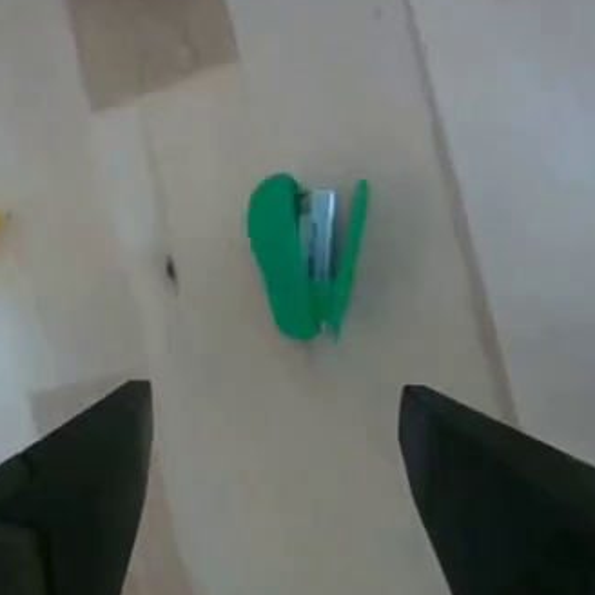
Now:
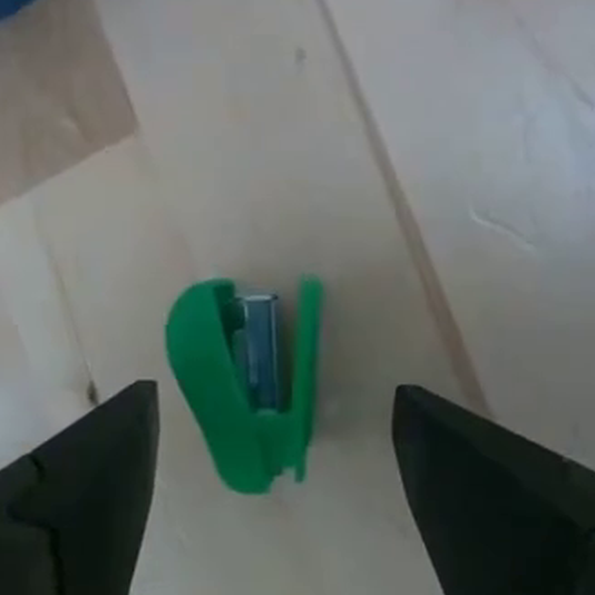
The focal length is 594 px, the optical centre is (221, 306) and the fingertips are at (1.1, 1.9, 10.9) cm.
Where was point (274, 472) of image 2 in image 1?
[319, 326]
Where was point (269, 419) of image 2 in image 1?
[320, 286]
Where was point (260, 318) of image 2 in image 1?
[321, 207]
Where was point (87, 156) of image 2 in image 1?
[195, 76]
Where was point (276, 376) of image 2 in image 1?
[328, 254]
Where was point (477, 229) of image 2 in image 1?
[502, 159]
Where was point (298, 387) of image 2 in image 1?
[344, 264]
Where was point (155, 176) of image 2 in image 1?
[247, 97]
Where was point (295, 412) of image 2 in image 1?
[340, 283]
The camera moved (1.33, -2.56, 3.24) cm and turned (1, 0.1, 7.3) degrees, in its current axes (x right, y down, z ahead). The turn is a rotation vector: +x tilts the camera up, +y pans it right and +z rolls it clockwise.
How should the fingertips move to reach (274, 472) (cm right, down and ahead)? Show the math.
Match in image 1: (319, 326)
Lens distortion: small
Without the rotation = (319, 326) rotated by (-1, -0.1, -7.3) degrees = (320, 324)
Disparity in y = 324 − 472 = -148 px
Pixels from centre = 324 − 306 = 18 px
Depth = (focal length × move down − pixels from centre × move ahead) / disparity = (594 × (-2.56) − 18 × 3.24) / (-148) = (-1520.64 − 58.32) / (-148) = -1578.96 / (-148) = 10.7 cm
Right of the camera = (x − centre x) × depth / focal length = (274 − 221) × 10.7 / 594 = 1.0 cm
Down from the camera = (y − centre y) × depth / focal length = (472 − 306) × 10.7 / 594 = 3.0 cm
Offset = (right, down, depth) − fingertips = (1.0, 3.0, 10.7) − (1.1, 1.9, 10.9) = (-0.1, 1.1, -0.2) cm
Would the fingertips close on that exact spot? maybe
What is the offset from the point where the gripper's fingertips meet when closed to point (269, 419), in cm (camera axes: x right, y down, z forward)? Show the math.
Match in image 1: (320, 286)
Lens distortion: small
Without the rotation = (320, 286) rotated by (-1, -0.1, -7.3) degrees = (316, 284)
Disparity in y = 284 − 419 = -135 px
Pixels from centre = 284 − 306 = -22 px
Depth = (focal length × move down − pixels from centre × move ahead) / disparity = (594 × (-2.56) − (-22) × 3.24) / (-135) = (-1520.64 − (-71.28)) / (-135) = -1449.36 / (-135) = 10.7 cm
Right of the camera = (x − centre x) × depth / focal length = (269 − 221) × 10.7 / 594 = 0.9 cm
Down from the camera = (y − centre y) × depth / focal length = (419 − 306) × 10.7 / 594 = 2.0 cm
Offset = (right, down, depth) − fingertips = (0.9, 2.0, 10.7) − (1.1, 1.9, 10.9) = (-0.2, 0.1, -0.2) cm
Would the fingertips close on that exact spot? yes
